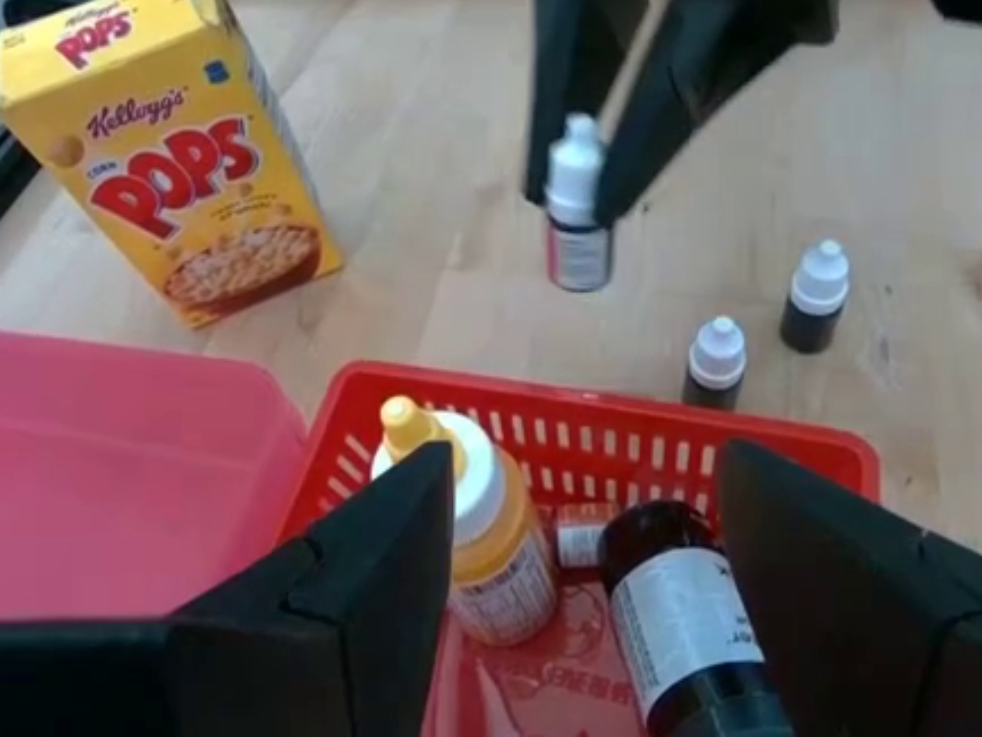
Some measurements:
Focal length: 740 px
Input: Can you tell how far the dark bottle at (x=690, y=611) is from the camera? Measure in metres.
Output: about 0.173 m
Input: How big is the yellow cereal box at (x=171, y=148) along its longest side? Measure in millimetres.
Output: about 127 mm
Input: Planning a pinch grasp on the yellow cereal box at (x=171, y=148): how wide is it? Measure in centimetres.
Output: about 7.6 cm
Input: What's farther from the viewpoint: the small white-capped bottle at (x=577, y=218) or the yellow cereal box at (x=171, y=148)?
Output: the yellow cereal box
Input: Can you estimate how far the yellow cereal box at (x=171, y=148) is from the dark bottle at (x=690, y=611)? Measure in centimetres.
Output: about 21.8 cm
